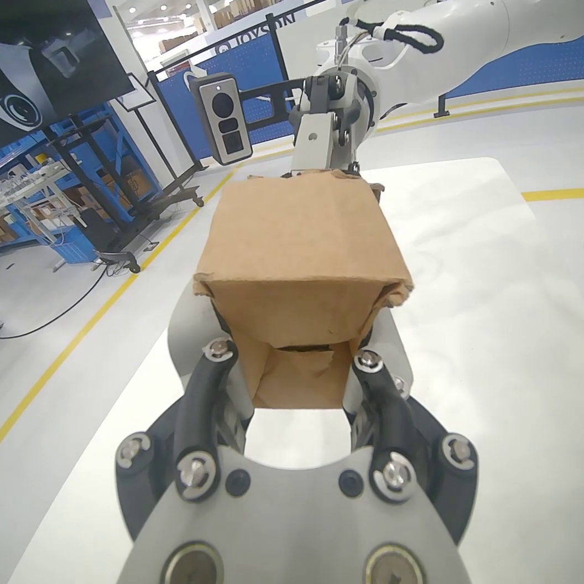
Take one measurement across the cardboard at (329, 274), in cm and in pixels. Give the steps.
Physical span ≈ 6.4 cm
Opposite edges: (226, 321), (396, 244)
Apparent span = √((396 − 226)² + (321 − 244)²) = 187 px
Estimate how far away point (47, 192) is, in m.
2.058
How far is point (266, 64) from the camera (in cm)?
250.9
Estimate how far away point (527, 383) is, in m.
0.256
